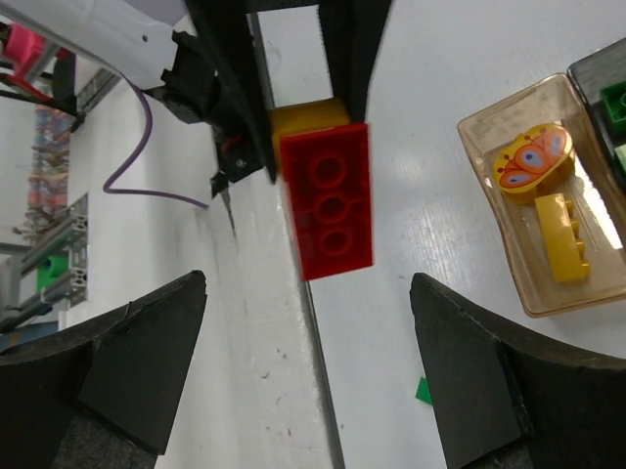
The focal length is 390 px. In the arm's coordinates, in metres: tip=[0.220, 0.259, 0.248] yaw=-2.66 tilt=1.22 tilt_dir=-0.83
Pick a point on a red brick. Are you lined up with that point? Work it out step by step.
Red brick: at (328, 200)
Spot straight below the gripper: (320, 282)
Error right in the image: about 0.013 m
Error up in the image: about 0.028 m
Image right, in the arm's axes = (cos(yaw), sin(yaw)) = (cos(-2.66), sin(-2.66)) = (-0.886, -0.463)
Image up, in the arm's axes = (-sin(yaw), cos(yaw)) = (0.463, -0.886)
Move = error right * image right + error up * image up = 0.013 * (-0.886, -0.463) + 0.028 * (0.463, -0.886) = (0.001, -0.031) m
Target = tip + move = (0.220, 0.259) + (0.001, -0.031) = (0.221, 0.228) m
Length of the move = sqrt(0.001^2 + (-0.031)^2) = 0.031 m
Lined up (within 0.02 m)? 0.031 >= 0.02, so no
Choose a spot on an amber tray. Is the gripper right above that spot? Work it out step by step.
Amber tray: at (520, 233)
Spot straight below the gripper: (320, 282)
Error right in the image: about 0.047 m
Error up in the image: about 0.064 m
Image right, in the arm's axes = (cos(yaw), sin(yaw)) = (cos(-2.66), sin(-2.66)) = (-0.886, -0.463)
Image up, in the arm's axes = (-sin(yaw), cos(yaw)) = (0.463, -0.886)
Move = error right * image right + error up * image up = 0.047 * (-0.886, -0.463) + 0.064 * (0.463, -0.886) = (-0.012, -0.078) m
Target = tip + move = (0.220, 0.259) + (-0.012, -0.078) = (0.208, 0.181) m
Length of the move = sqrt((-0.012)^2 + (-0.078)^2) = 0.079 m
Lined up (within 0.02 m)? 0.079 >= 0.02, so no
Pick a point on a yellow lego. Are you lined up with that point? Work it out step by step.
Yellow lego: at (565, 236)
Spot straight below the gripper: (320, 282)
Error right in the image: about 0.080 m
Error up in the image: about 0.048 m
Image right, in the arm's axes = (cos(yaw), sin(yaw)) = (cos(-2.66), sin(-2.66)) = (-0.886, -0.463)
Image up, in the arm's axes = (-sin(yaw), cos(yaw)) = (0.463, -0.886)
Move = error right * image right + error up * image up = 0.080 * (-0.886, -0.463) + 0.048 * (0.463, -0.886) = (-0.049, -0.080) m
Target = tip + move = (0.220, 0.259) + (-0.049, -0.080) = (0.171, 0.179) m
Length of the move = sqrt((-0.049)^2 + (-0.080)^2) = 0.094 m
Lined up (within 0.02 m)? 0.094 >= 0.02, so no
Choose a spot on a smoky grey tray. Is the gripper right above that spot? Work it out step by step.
Smoky grey tray: at (599, 76)
Spot straight below the gripper: (320, 282)
Error right in the image: about 0.117 m
Error up in the image: about 0.164 m
Image right, in the arm's axes = (cos(yaw), sin(yaw)) = (cos(-2.66), sin(-2.66)) = (-0.886, -0.463)
Image up, in the arm's axes = (-sin(yaw), cos(yaw)) = (0.463, -0.886)
Move = error right * image right + error up * image up = 0.117 * (-0.886, -0.463) + 0.164 * (0.463, -0.886) = (-0.028, -0.199) m
Target = tip + move = (0.220, 0.259) + (-0.028, -0.199) = (0.192, 0.060) m
Length of the move = sqrt((-0.028)^2 + (-0.199)^2) = 0.201 m
Lined up (within 0.02 m)? 0.201 >= 0.02, so no
